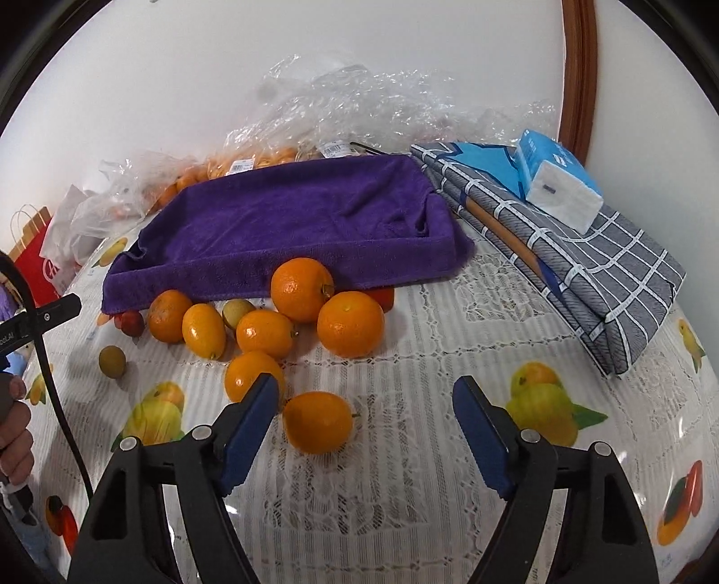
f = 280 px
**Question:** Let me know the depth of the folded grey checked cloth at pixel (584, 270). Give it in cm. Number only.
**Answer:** 15.2

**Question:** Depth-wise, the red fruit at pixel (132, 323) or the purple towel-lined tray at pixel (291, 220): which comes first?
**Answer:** red fruit

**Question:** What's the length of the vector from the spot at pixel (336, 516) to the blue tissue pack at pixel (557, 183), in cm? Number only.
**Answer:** 32.8

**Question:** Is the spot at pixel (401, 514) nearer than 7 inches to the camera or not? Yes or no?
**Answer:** yes

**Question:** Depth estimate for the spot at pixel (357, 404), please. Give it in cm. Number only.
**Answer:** 14.6

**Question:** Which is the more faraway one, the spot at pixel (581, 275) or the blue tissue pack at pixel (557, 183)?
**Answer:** blue tissue pack at pixel (557, 183)

